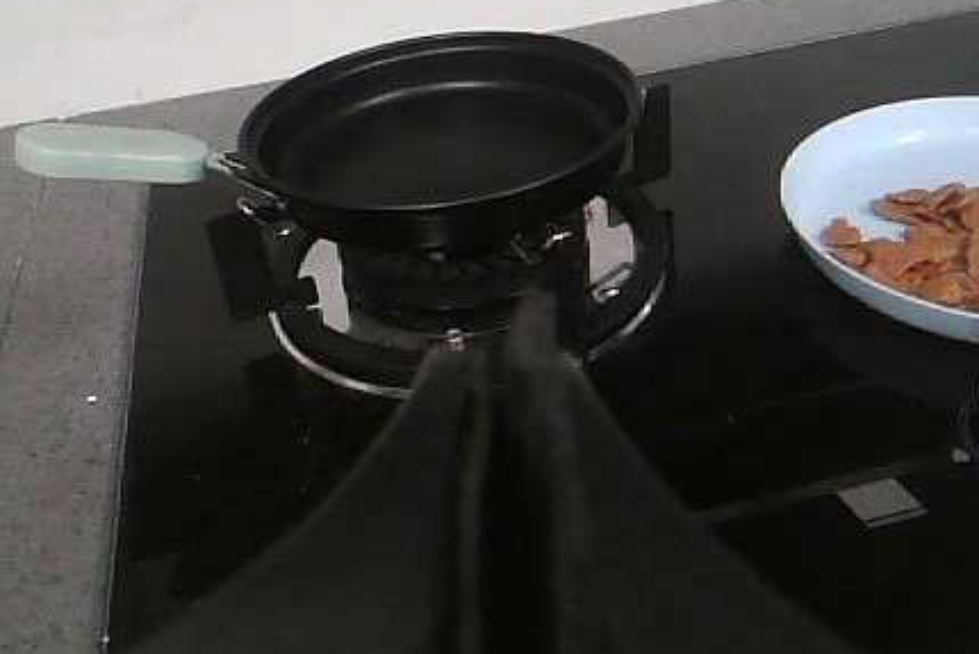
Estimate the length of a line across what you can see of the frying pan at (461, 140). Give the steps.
Physical size ≈ 21.7 cm
Edge pixels: (17, 141), (629, 141)
Size in the image = 629 − 17 = 612 px
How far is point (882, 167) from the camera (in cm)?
53.4
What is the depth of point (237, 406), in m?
0.440
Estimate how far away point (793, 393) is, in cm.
41.6
